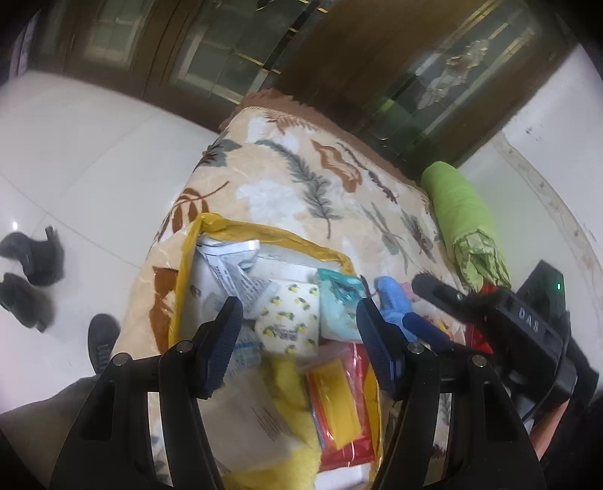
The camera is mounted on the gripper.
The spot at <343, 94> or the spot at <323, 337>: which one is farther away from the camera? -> the spot at <343, 94>
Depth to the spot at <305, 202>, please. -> 32.4 cm
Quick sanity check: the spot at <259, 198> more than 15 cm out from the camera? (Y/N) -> Y
